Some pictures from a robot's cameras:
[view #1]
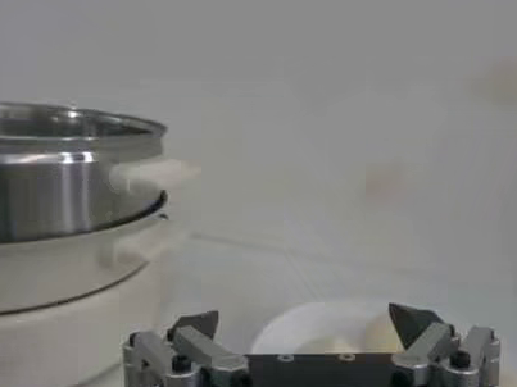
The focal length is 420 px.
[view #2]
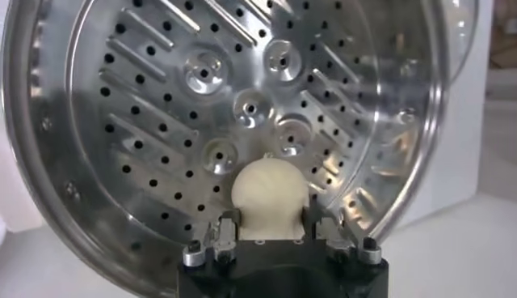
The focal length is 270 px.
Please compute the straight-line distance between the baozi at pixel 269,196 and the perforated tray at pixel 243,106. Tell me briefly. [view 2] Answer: Approximately 82 millimetres.
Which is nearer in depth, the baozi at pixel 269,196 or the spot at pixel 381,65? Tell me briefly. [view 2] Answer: The baozi at pixel 269,196 is nearer.
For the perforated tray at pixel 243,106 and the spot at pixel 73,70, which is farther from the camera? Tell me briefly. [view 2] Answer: The perforated tray at pixel 243,106 is farther.
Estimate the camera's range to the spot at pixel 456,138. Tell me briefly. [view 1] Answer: 613 millimetres, roughly.
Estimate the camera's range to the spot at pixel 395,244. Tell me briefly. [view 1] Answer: That's 659 millimetres.
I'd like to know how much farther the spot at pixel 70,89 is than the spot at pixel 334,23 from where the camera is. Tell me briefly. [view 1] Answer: The spot at pixel 70,89 is farther by 120 millimetres.
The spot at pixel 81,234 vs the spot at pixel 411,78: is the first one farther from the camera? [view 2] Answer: no
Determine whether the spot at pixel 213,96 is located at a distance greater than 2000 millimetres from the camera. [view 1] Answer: no
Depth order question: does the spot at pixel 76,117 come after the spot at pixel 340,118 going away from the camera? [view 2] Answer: no
